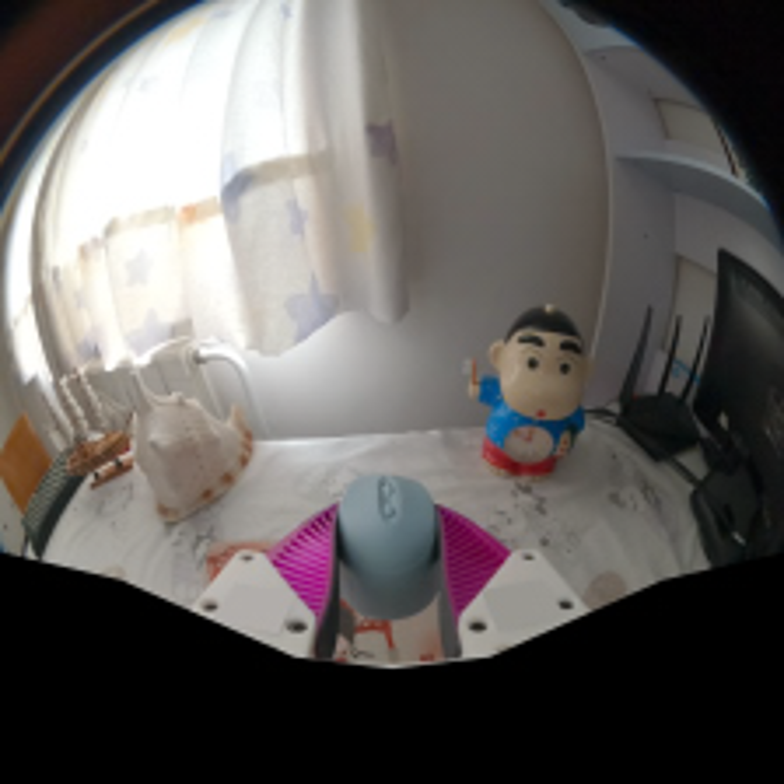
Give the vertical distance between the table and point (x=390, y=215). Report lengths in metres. 0.311
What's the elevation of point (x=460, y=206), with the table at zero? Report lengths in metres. 0.328
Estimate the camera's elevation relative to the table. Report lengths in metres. 0.319
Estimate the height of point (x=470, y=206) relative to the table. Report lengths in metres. 0.329
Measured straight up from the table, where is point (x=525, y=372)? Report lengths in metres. 0.163
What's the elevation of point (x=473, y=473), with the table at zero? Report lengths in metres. 0.000
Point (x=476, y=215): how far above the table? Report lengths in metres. 0.310
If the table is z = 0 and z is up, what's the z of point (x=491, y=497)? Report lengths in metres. 0.000
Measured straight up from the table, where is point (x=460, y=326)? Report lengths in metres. 0.075
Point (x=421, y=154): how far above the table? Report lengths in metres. 0.437
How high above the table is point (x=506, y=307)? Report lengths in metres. 0.118
